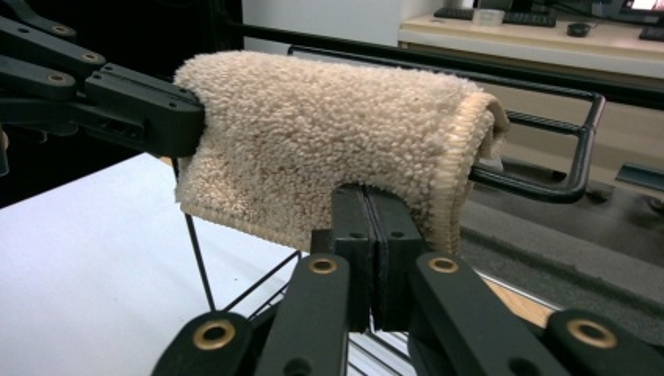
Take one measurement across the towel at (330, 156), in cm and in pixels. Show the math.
True size ~ 10.2 cm
Edge pixels: (201, 142), (469, 172)
Size in the image = sqrt((469 - 201)**2 + (172 - 142)**2) = 270 px
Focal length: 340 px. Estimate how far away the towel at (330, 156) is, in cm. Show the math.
Depth = focal length * true size / size in the image = 340 * 10.2 / 270 = 12.8 cm
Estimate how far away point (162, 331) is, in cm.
34.4
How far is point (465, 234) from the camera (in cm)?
136.4
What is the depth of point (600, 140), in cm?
106.7
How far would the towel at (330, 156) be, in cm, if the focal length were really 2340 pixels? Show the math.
Depth = focal length * true size / size in the image = 2340 * 10.2 / 270 = 88.4 cm
